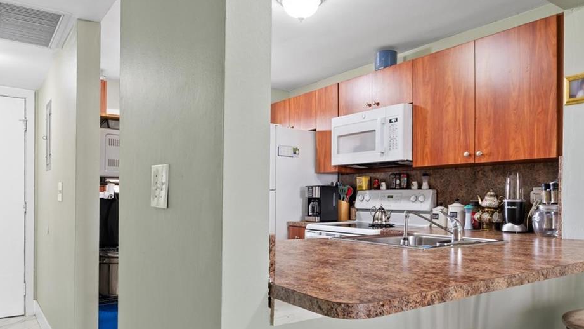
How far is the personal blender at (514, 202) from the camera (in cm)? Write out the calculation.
Edges: (515, 172), (514, 232)
Physical size ≈ 37.3 cm
Size in the image = sqrt((515 - 514)^2 + (232 - 172)^2) = 60 px
Focal length ≈ 420 px
Distance from the camera = focal length * physical size / size in the image = 420 * 37.3 / 60 = 261.1 cm
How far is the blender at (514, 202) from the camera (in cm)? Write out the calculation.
Edges: (514, 172), (514, 232)
Physical size ≈ 37.4 cm
Size in the image = 232 - 172 = 60 px
Distance from the camera = focal length * physical size / size in the image = 420 * 37.4 / 60 = 261.8 cm
